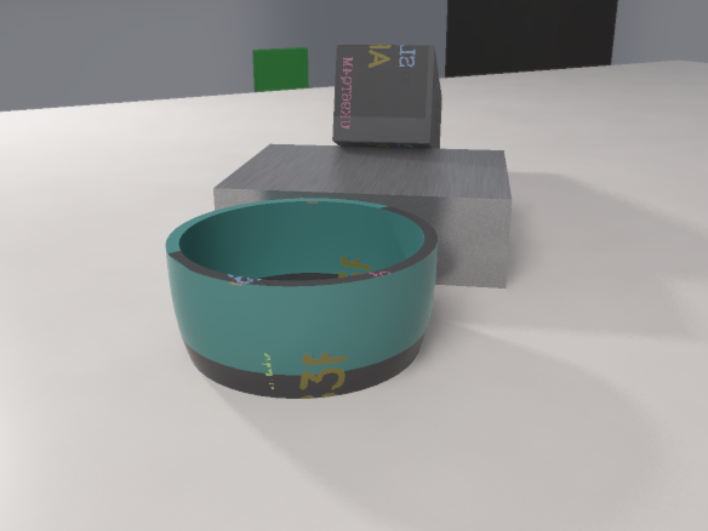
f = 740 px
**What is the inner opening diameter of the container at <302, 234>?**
Around 8.0 centimetres.

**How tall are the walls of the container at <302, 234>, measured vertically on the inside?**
Around 3.5 centimetres.

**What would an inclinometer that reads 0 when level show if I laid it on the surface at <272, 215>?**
Around 89°.

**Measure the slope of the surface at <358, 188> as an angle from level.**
Around 1°.

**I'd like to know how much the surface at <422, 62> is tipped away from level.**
Around 71°.

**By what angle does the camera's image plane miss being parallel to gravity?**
Around 21°.

